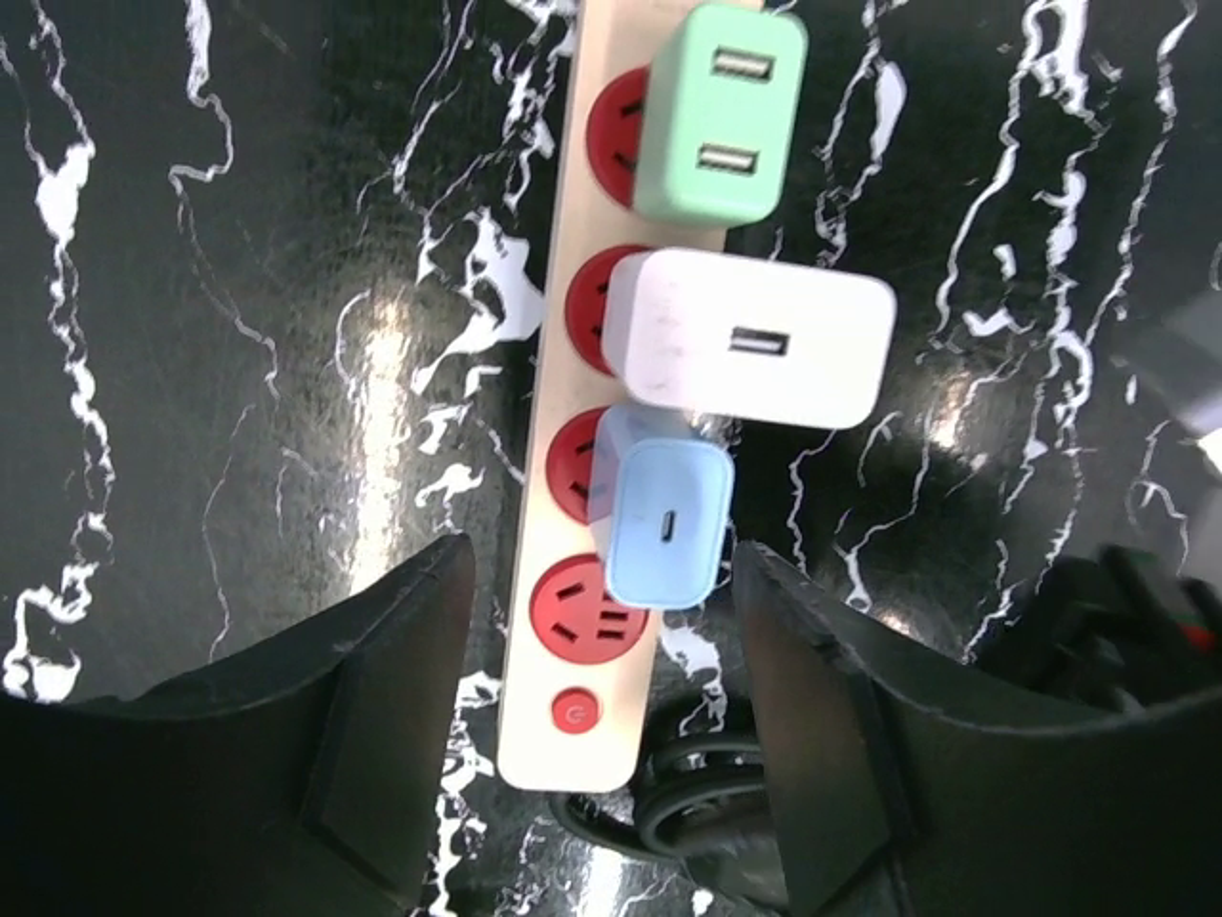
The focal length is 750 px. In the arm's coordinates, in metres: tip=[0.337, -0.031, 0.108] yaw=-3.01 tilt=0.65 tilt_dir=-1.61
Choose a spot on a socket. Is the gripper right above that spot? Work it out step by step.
Socket: pixel (543, 688)
Going straight down, the gripper lands at: (581, 491)
Offset right in the image ~ -0.010 m
Offset up in the image ~ -0.068 m
Image right, in the arm's axes = (cos(yaw), sin(yaw)) = (cos(-3.01), sin(-3.01)) = (-0.991, -0.131)
Image up, in the arm's axes = (-sin(yaw), cos(yaw)) = (0.131, -0.991)
Move = offset right * image right + offset up * image up = -0.010 * (-0.991, -0.131) + (-0.068) * (0.131, -0.991) = (0.001, 0.069) m
New position = tip + move = (0.337, -0.031) + (0.001, 0.069) = (0.338, 0.038) m
Length of the move = sqrt(0.001**2 + 0.069**2) = 0.069 m
Lined up (within 0.02 m)? 0.069 >= 0.02, so no
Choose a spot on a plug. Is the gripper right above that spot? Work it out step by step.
Plug: pixel (755, 341)
Going straight down, the gripper lands at: (581, 491)
Offset right in the image ~ 0.031 m
Offset up in the image ~ 0.044 m
Image right, in the arm's axes = (cos(yaw), sin(yaw)) = (cos(-3.01), sin(-3.01)) = (-0.991, -0.131)
Image up, in the arm's axes = (-sin(yaw), cos(yaw)) = (0.131, -0.991)
Move = offset right * image right + offset up * image up = 0.031 * (-0.991, -0.131) + 0.044 * (0.131, -0.991) = (-0.025, -0.048) m
New position = tip + move = (0.337, -0.031) + (-0.025, -0.048) = (0.312, -0.079) m
Length of the move = sqrt((-0.025)**2 + (-0.048)**2) = 0.054 m
Lined up (within 0.02 m)? 0.054 >= 0.02, so no
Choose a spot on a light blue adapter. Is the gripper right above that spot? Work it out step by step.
Light blue adapter: pixel (667, 518)
Going straight down, the gripper lands at: (581, 491)
Offset right in the image ~ 0.018 m
Offset up in the image ~ 0.001 m
Image right, in the arm's axes = (cos(yaw), sin(yaw)) = (cos(-3.01), sin(-3.01)) = (-0.991, -0.131)
Image up, in the arm's axes = (-sin(yaw), cos(yaw)) = (0.131, -0.991)
Move = offset right * image right + offset up * image up = 0.018 * (-0.991, -0.131) + 0.001 * (0.131, -0.991) = (-0.018, -0.003) m
New position = tip + move = (0.337, -0.031) + (-0.018, -0.003) = (0.319, -0.034) m
Length of the move = sqrt((-0.018)**2 + (-0.003)**2) = 0.018 m
Lined up (within 0.02 m)? 0.018 < 0.02, so yes
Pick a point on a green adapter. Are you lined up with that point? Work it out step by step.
Green adapter: pixel (715, 115)
Going straight down, the gripper lands at: (581, 491)
Offset right in the image ~ 0.024 m
Offset up in the image ~ 0.089 m
Image right, in the arm's axes = (cos(yaw), sin(yaw)) = (cos(-3.01), sin(-3.01)) = (-0.991, -0.131)
Image up, in the arm's axes = (-sin(yaw), cos(yaw)) = (0.131, -0.991)
Move = offset right * image right + offset up * image up = 0.024 * (-0.991, -0.131) + 0.089 * (0.131, -0.991) = (-0.012, -0.091) m
New position = tip + move = (0.337, -0.031) + (-0.012, -0.091) = (0.325, -0.122) m
Length of the move = sqrt((-0.012)**2 + (-0.091)**2) = 0.092 m
Lined up (within 0.02 m)? 0.092 >= 0.02, so no
